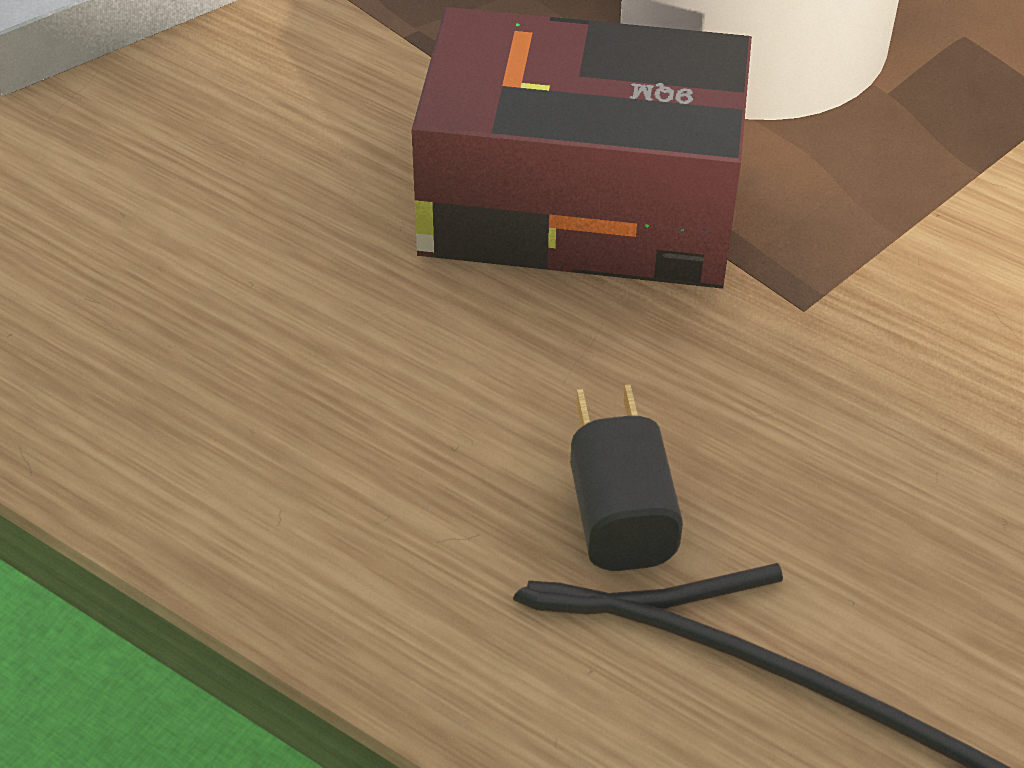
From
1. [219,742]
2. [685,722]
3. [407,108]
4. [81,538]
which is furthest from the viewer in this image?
[219,742]

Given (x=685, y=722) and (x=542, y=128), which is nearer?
(x=685, y=722)

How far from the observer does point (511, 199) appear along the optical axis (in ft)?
1.631

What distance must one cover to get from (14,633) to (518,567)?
92.8cm

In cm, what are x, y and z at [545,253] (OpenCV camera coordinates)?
(1.0, -3.7, 51.1)

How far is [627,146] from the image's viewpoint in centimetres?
47.8

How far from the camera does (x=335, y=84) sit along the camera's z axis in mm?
572

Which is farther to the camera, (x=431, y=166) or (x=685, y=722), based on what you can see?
(x=431, y=166)

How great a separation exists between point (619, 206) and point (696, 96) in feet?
0.121

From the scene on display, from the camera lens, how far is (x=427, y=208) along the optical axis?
50.4 cm

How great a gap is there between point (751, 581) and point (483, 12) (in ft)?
0.610

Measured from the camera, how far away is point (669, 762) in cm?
41.3

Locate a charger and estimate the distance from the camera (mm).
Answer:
(624,489), 434 mm

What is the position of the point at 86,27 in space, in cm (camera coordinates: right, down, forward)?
(-13.6, -11.4, 56.8)

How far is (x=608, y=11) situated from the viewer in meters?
0.597

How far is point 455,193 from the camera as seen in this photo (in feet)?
1.635

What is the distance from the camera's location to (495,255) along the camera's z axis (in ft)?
1.688

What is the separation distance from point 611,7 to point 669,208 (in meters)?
0.133
